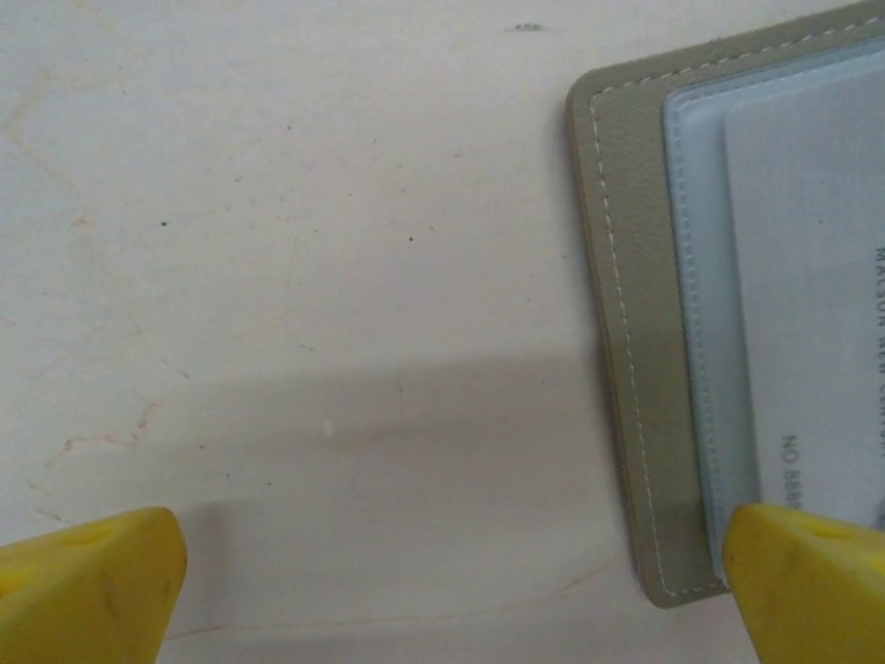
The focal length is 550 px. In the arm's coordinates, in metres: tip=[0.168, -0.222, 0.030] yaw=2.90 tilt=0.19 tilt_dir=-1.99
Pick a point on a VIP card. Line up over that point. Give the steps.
VIP card: pixel (816, 277)
Spot straight below the gripper: (449, 488)
Error right in the image ~ 0.061 m
Error up in the image ~ 0.042 m
Image right, in the arm's axes = (cos(yaw), sin(yaw)) = (cos(2.90), sin(2.90)) = (-0.971, 0.239)
Image up, in the arm's axes = (-sin(yaw), cos(yaw)) = (-0.239, -0.971)
Move = error right * image right + error up * image up = 0.061 * (-0.971, 0.239) + 0.042 * (-0.239, -0.971) = (-0.069, -0.026) m
New position = tip + move = (0.168, -0.222) + (-0.069, -0.026) = (0.099, -0.248) m
Distance to move = sqrt((-0.069)**2 + (-0.026)**2) = 0.074 m
Already lined up (within 0.02 m)? 0.074 >= 0.02, so no
